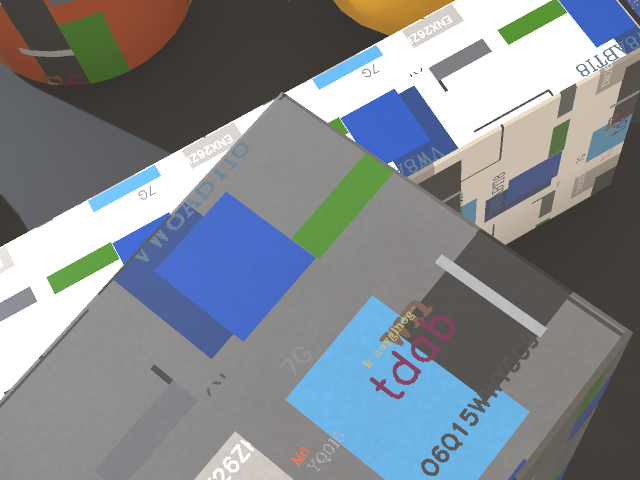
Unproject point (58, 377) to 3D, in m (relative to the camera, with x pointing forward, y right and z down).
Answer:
(0.149, -0.035, 0.018)

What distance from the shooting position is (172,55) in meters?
0.406

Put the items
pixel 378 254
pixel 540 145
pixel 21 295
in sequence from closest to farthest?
pixel 378 254 < pixel 21 295 < pixel 540 145

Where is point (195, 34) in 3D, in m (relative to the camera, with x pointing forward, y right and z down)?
(0.408, -0.045, -0.074)

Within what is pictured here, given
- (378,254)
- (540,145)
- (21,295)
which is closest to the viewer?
(378,254)

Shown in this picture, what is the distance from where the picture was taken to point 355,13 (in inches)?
14.52

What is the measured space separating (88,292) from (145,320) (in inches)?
5.22

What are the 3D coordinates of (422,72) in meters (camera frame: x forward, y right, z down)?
(0.293, 0.027, -0.043)

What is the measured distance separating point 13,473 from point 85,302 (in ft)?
0.445

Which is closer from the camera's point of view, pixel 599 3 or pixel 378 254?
pixel 378 254

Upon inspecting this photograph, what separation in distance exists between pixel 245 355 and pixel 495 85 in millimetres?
162

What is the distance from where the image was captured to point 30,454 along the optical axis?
14.5 centimetres

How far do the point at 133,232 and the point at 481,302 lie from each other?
6.04 inches

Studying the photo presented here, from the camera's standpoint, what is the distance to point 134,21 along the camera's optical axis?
37.8 centimetres

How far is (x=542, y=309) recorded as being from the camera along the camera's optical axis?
0.478ft

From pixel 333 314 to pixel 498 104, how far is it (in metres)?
0.152

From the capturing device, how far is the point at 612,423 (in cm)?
33.9

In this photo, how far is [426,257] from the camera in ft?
0.493

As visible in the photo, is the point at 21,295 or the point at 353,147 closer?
the point at 353,147

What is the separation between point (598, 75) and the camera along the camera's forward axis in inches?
11.37

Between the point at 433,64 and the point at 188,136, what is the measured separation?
124 mm

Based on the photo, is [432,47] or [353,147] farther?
[432,47]

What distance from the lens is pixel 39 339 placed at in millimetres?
276
